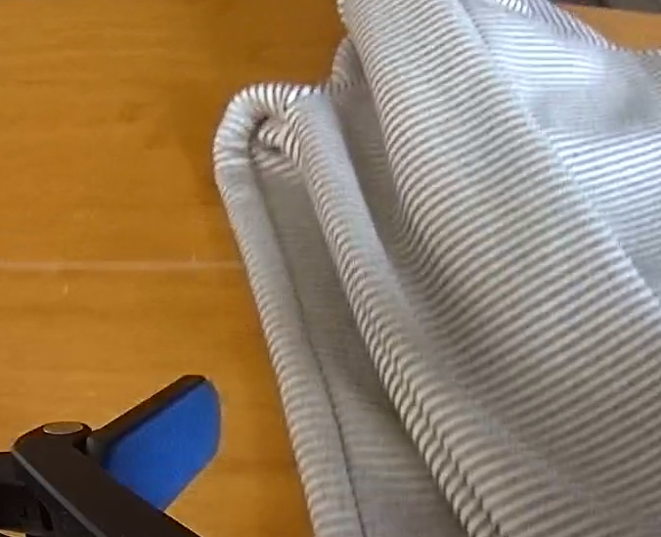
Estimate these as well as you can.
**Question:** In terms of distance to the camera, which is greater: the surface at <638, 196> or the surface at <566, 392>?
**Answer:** surface at <638, 196>

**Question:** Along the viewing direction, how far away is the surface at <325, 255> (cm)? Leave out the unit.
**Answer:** 27.1

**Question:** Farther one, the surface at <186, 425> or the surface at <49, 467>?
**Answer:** surface at <186, 425>

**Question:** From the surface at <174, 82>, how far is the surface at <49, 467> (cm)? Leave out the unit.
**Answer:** 31.2

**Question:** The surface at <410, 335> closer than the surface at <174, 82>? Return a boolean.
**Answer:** true

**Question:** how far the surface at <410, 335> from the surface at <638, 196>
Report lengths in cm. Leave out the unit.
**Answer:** 12.8

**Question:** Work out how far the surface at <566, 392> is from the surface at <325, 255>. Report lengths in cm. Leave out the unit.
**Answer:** 10.3

